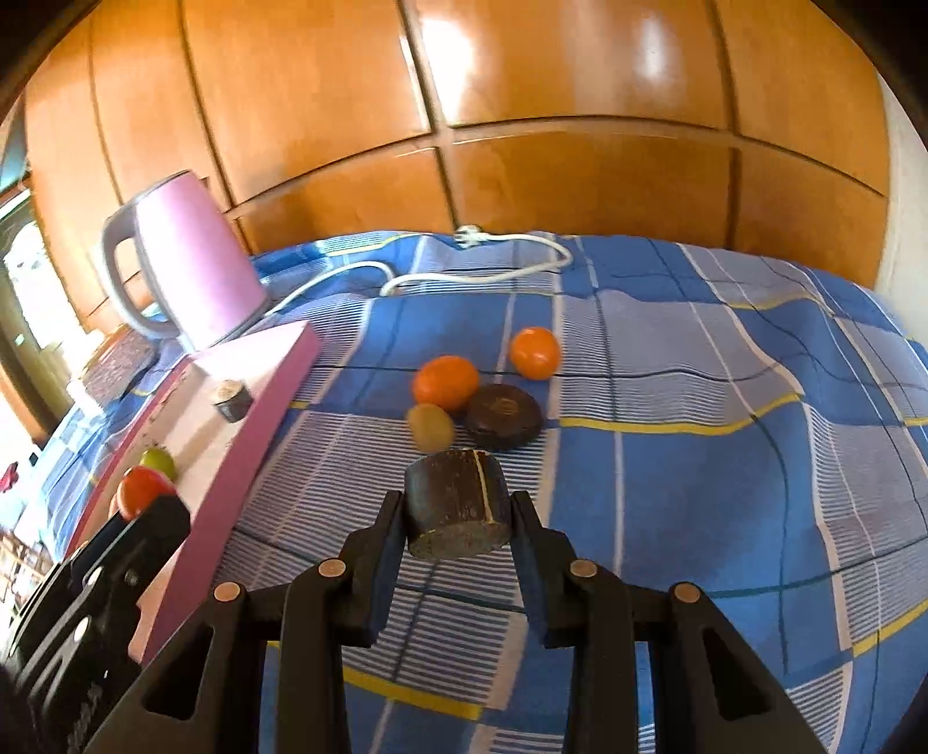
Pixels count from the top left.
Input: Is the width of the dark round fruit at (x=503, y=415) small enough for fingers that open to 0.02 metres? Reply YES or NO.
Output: NO
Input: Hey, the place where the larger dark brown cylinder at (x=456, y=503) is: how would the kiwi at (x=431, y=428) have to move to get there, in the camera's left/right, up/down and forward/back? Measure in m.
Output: right: 0.014 / down: 0.016 / back: 0.091
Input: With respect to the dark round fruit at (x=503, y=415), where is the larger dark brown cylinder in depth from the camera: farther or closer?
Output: closer
